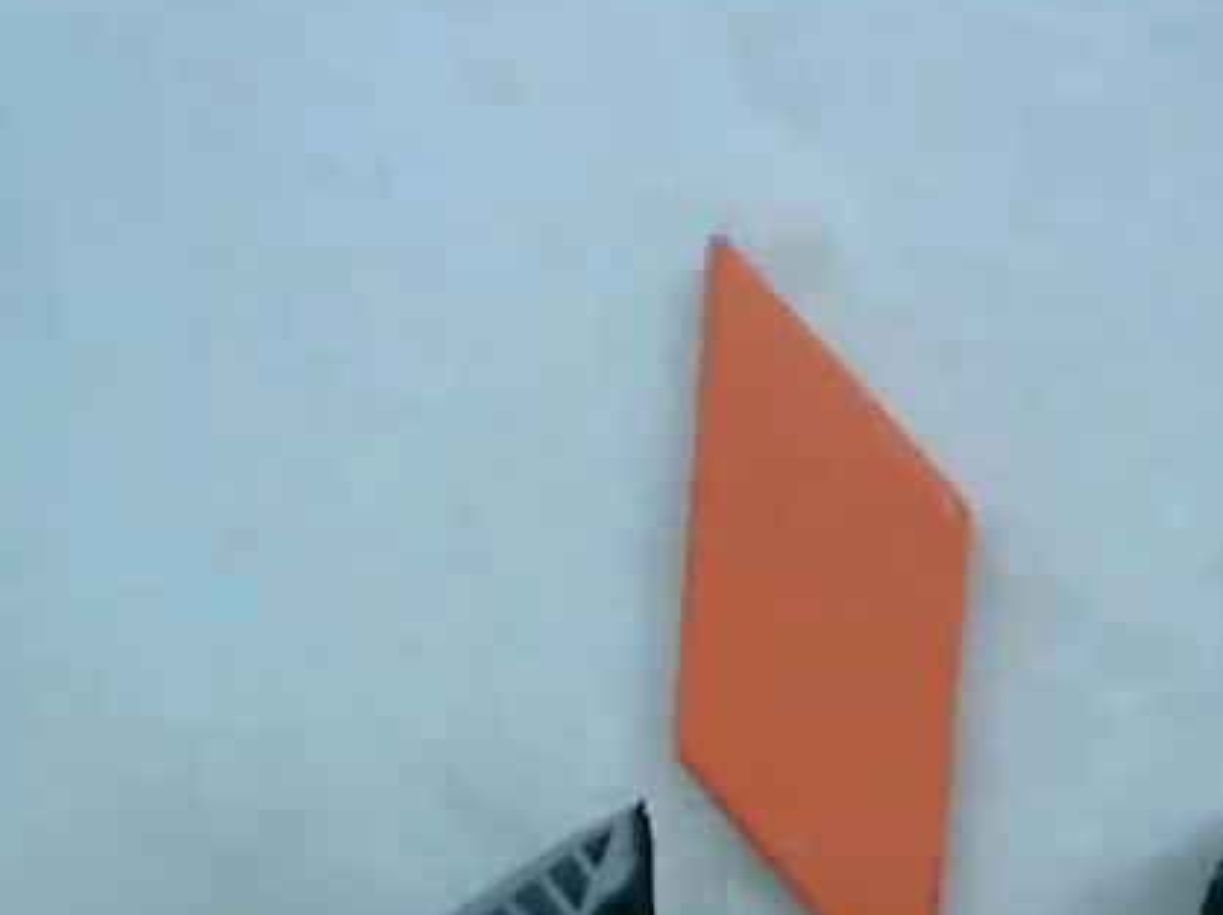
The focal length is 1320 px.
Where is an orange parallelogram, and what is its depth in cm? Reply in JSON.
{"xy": [819, 623], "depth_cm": 12.5}
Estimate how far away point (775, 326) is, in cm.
12.6
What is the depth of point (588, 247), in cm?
13.1
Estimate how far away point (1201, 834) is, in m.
0.120
